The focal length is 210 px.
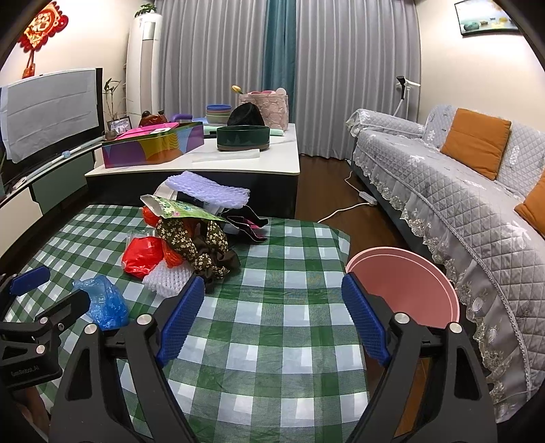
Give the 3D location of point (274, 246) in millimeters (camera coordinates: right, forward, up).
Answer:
(3, 351, -39)

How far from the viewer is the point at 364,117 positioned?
1415 millimetres

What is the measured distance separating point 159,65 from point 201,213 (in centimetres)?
248.3

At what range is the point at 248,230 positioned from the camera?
341mm

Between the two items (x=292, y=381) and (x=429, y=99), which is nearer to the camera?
(x=292, y=381)

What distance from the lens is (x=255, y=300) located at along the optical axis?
25.5 cm

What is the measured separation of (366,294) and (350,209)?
1.15m

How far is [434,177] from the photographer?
1.903 feet

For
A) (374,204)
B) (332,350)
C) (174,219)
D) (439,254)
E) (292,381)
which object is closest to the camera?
(292,381)

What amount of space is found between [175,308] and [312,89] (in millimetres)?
2265

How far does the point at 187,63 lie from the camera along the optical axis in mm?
1653

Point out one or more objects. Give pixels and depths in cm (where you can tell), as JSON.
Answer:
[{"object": "grey sofa", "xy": [460, 191]}, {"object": "cable", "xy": [344, 209]}, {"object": "TV", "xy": [51, 109]}, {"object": "pink bin", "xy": [405, 283], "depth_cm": 40.0}]

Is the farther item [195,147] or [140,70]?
[140,70]

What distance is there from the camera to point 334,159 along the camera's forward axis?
2.15m

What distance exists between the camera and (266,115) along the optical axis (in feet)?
2.70

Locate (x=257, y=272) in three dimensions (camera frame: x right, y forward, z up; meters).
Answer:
(-0.022, 0.298, -0.070)

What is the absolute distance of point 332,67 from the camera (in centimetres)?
163.0

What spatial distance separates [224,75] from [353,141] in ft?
5.12
